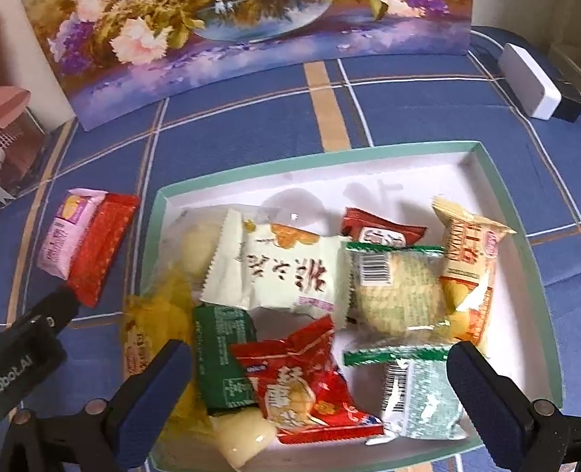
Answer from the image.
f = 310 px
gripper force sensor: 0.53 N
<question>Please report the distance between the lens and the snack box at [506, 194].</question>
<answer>0.198 m</answer>
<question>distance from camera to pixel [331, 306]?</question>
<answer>0.178 m</answer>
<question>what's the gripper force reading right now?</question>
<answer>0.53 N</answer>
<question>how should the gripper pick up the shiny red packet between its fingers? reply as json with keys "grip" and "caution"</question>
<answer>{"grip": "close gently on both sides of the packet", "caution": "don't squeeze hard, the wrapper could tear or the contents could get crushed"}</answer>
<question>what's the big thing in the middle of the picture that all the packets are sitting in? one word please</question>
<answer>tray</answer>
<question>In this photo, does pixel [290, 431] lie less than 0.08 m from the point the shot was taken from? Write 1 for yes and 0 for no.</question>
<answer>0</answer>
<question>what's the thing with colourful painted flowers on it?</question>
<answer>it's a flat piece with a floral picture on it, lying behind the tray.</answer>
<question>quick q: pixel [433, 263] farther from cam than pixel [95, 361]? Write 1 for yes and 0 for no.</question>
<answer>0</answer>
